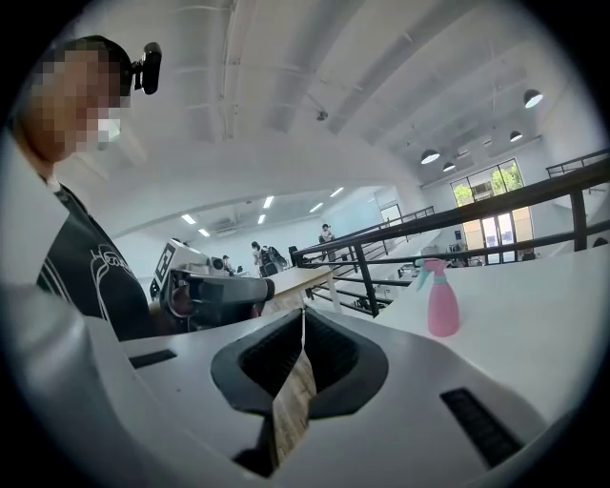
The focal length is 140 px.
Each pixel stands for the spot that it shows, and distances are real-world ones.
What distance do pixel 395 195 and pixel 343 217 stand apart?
2.15 m

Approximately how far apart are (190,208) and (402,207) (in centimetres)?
598.7

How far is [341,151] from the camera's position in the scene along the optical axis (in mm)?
3416

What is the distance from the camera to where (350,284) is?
1.98m

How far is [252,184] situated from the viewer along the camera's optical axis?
247.9 cm

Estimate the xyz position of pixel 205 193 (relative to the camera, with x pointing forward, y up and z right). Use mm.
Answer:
(2140, 815, -1736)

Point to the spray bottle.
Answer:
[441,299]

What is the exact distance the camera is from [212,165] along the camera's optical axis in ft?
7.19

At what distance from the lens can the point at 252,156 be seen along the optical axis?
2.50m

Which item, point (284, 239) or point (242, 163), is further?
point (284, 239)

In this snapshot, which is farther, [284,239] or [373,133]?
[284,239]

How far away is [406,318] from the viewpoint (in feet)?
1.27

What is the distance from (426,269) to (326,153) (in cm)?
367.3

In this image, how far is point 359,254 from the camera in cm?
124.7

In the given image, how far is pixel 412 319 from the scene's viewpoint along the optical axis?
14.61 inches

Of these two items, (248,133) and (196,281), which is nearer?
(196,281)

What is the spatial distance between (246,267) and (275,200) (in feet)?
10.65

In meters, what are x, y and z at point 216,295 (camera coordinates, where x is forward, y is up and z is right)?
(0.150, -0.066, -0.106)
